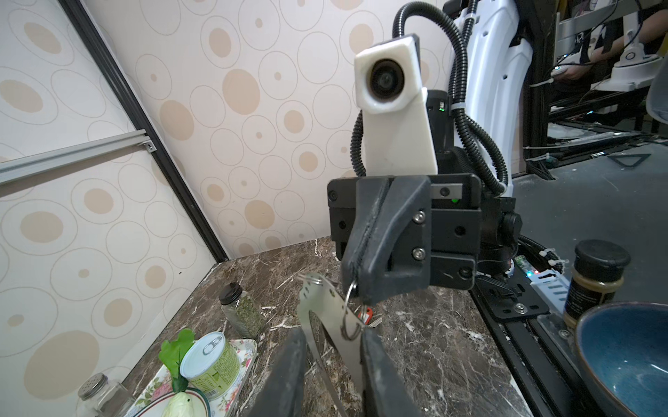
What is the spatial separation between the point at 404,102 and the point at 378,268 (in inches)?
3.56

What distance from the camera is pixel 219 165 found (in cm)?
73.3

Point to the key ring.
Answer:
(343, 327)

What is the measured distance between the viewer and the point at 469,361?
313 millimetres

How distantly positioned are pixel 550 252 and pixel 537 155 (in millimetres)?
328

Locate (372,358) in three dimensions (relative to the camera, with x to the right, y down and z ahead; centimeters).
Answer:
(1.3, 4.6, 7.6)

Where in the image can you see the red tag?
(366, 315)

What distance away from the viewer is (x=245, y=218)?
2.637 feet

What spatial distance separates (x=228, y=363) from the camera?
1.281 feet

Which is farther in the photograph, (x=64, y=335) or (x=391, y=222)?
(x=64, y=335)

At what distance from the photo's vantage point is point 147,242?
0.643 m

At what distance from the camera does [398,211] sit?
4.57 inches

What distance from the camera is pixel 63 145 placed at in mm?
513

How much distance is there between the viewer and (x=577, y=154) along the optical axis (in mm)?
610

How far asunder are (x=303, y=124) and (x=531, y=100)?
1.855ft

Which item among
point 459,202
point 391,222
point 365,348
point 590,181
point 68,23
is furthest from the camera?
point 68,23

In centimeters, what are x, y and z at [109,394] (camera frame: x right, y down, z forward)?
(-37.2, 29.3, 38.9)

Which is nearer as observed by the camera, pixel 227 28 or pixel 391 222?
pixel 391 222

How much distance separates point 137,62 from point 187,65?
5.63 inches
